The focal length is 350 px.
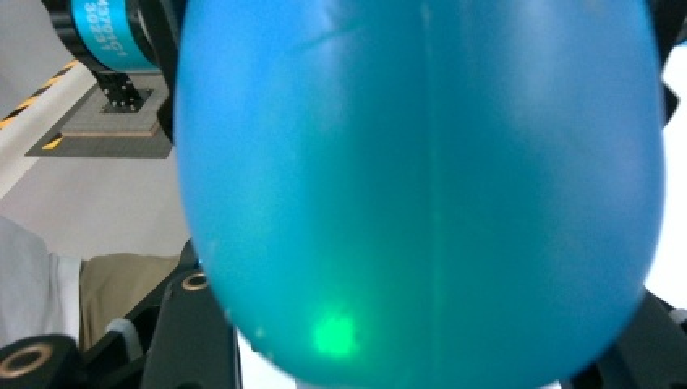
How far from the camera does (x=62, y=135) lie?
145.6cm

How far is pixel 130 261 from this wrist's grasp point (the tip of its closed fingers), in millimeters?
382

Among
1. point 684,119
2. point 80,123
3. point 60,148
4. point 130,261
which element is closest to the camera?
point 684,119

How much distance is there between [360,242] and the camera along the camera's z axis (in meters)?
0.045

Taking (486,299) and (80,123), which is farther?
(80,123)

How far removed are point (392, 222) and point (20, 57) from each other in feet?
8.822

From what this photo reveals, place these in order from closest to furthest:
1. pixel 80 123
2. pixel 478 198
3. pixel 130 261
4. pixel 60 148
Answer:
pixel 478 198
pixel 130 261
pixel 60 148
pixel 80 123

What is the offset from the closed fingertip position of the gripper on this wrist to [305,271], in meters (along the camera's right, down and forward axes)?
(-0.014, 0.002, -0.064)

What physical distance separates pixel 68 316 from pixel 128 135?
1.295 meters

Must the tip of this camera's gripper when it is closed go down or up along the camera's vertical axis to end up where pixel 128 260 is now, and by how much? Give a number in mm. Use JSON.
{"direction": "down", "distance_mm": 66}

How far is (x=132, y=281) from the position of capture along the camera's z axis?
0.376 metres

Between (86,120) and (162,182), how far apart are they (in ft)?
2.013

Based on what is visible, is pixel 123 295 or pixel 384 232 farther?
pixel 123 295

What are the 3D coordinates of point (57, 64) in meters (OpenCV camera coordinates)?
(-1.508, -0.697, 1.850)

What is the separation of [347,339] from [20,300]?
1.307ft

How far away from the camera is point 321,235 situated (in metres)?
0.046

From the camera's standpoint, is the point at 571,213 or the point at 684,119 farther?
the point at 684,119

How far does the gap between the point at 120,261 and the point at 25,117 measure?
1700 millimetres

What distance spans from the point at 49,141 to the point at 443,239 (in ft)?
6.089

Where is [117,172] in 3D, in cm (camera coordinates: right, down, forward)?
(-82.7, -8.4, 128.7)

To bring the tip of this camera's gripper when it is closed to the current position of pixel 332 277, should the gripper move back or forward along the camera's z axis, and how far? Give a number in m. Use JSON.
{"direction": "back", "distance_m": 0.065}

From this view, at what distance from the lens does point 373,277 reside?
46 mm

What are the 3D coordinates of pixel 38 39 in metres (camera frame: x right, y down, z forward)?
(-1.780, -0.912, 2.047)

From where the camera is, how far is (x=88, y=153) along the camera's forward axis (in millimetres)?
1370

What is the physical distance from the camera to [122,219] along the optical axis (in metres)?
1.136

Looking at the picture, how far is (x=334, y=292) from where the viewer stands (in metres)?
0.047

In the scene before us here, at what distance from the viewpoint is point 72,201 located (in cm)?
120.1
